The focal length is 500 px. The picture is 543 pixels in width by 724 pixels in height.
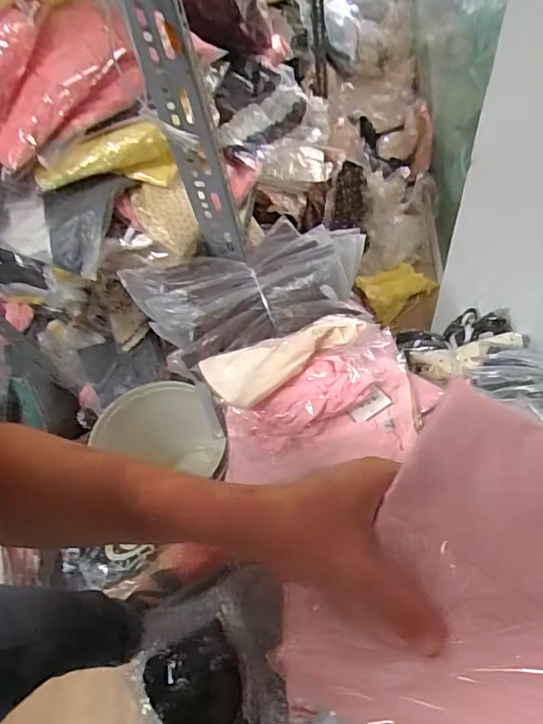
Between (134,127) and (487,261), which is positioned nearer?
(134,127)

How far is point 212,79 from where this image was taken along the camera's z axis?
0.960 metres

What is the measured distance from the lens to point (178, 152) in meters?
0.745

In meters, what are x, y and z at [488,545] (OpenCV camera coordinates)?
(0.120, 0.102, 0.253)

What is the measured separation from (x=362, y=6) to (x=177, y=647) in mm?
2612

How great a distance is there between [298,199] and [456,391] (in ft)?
4.943

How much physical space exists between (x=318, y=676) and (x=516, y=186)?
776 millimetres

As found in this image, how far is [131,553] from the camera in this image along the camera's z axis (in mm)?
1241

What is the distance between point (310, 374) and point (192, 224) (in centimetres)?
32.6

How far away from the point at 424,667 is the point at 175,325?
65.6 centimetres

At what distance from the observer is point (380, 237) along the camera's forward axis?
1717mm

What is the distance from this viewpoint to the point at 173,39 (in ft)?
2.073

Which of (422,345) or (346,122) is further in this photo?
(346,122)

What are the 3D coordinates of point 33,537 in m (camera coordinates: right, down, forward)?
(-0.171, 0.132, 0.373)

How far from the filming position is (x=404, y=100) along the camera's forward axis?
2128mm

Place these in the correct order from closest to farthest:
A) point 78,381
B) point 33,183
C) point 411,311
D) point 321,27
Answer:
point 33,183, point 78,381, point 411,311, point 321,27

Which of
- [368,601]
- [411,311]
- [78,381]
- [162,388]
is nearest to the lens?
[368,601]

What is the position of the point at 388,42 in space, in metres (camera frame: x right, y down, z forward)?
(0.499, -1.271, 2.222)

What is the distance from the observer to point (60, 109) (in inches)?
31.18

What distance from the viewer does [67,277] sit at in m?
1.466

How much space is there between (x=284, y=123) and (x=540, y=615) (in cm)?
95.6

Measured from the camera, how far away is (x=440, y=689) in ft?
0.760

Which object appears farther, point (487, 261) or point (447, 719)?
point (487, 261)
